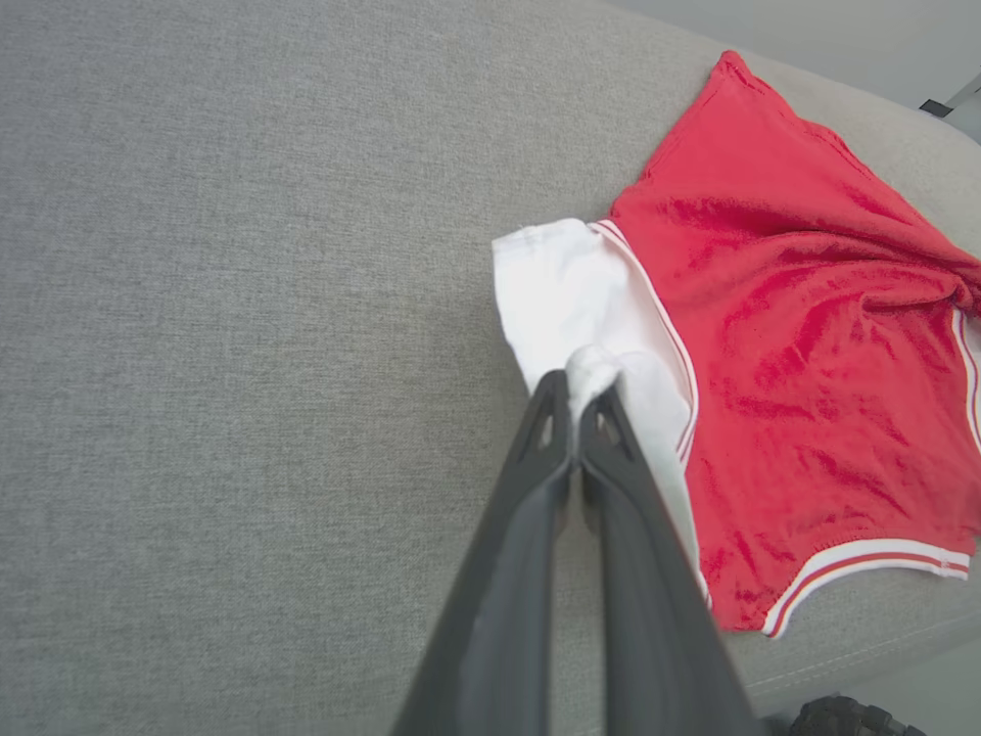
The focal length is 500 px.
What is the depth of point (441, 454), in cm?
20.1
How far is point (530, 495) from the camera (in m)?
0.072
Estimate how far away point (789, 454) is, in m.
0.255
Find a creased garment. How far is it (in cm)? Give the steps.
Location: (802, 338)
Edges: (650, 160), (973, 554)
Size in pixels = √((973 − 650)² + (554 − 160)²) = 509 px
Real size ≈ 30.2 cm
Distance = focal length × real size / size in pixels = 500 × 30.2 / 509 = 29.7 cm
